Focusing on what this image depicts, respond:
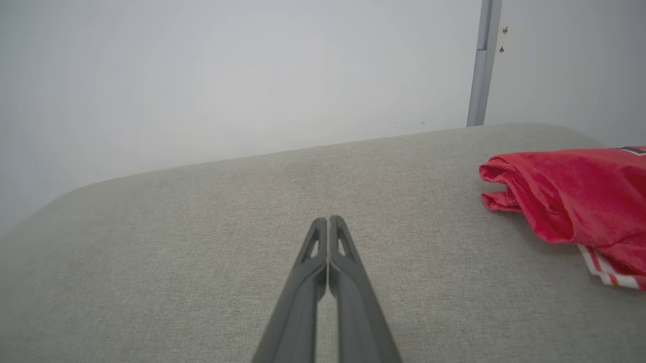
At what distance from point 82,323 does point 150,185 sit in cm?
27.7

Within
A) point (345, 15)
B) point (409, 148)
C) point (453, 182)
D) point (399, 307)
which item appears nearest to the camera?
point (399, 307)

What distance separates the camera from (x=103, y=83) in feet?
1.890

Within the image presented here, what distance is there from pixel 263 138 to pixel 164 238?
1.293ft

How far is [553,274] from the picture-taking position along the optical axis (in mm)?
184

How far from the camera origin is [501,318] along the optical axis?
6.64 inches

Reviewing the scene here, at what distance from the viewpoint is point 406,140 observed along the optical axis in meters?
0.406

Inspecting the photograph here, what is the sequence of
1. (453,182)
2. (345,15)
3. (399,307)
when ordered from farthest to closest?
(345,15) > (453,182) > (399,307)

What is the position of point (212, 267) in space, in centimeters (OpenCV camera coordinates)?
(-11.0, 8.9, 25.1)

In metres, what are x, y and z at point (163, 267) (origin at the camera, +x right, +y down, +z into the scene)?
(-0.171, 0.095, 0.266)

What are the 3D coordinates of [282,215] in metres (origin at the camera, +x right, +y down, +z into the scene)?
(-0.046, 0.042, 0.294)

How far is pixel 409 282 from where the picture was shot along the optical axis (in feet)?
0.663

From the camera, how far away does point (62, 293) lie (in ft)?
0.880

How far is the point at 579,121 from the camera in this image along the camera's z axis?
1.941 feet

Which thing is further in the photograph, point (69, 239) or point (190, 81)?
point (190, 81)

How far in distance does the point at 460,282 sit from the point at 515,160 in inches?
5.15

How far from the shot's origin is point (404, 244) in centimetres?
23.1

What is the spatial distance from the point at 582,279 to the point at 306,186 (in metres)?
0.277

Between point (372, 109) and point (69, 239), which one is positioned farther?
point (372, 109)

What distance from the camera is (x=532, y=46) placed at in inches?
20.08

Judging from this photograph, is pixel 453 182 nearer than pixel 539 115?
Yes

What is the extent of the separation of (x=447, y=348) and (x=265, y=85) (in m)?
0.576

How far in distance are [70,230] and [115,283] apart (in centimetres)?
22.1
